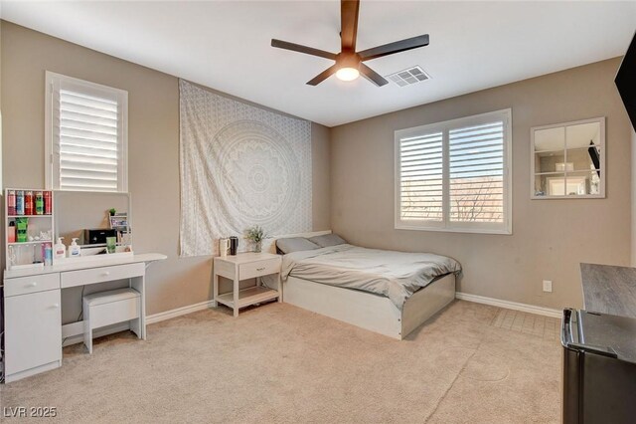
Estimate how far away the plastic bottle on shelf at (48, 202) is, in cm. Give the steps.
Opposite edges: (47, 190), (48, 215)
Physical size ≈ 20.0 cm
Apparent size = √((48 - 47)² + (215 - 190)²) = 25 px
Focal length ≈ 290 px
Depth = focal length × physical size / apparent size = 290 × 20.0 / 25 = 232.0 cm
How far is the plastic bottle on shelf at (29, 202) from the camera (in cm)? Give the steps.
Opposite edges: (28, 190), (29, 215)
Physical size ≈ 19.6 cm
Apparent size = √((29 - 28)² + (215 - 190)²) = 25 px
Depth = focal length × physical size / apparent size = 290 × 19.6 / 25 = 227.4 cm
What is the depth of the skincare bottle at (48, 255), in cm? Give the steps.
Opposite edges: (47, 242), (47, 265)
Physical size ≈ 18.7 cm
Apparent size = 265 - 242 = 23 px
Depth = focal length × physical size / apparent size = 290 × 18.7 / 23 = 235.8 cm
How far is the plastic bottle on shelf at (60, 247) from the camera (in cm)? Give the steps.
Opposite edges: (59, 236), (60, 258)
Physical size ≈ 17.9 cm
Apparent size = √((60 - 59)² + (258 - 236)²) = 22 px
Depth = focal length × physical size / apparent size = 290 × 17.9 / 22 = 236.0 cm
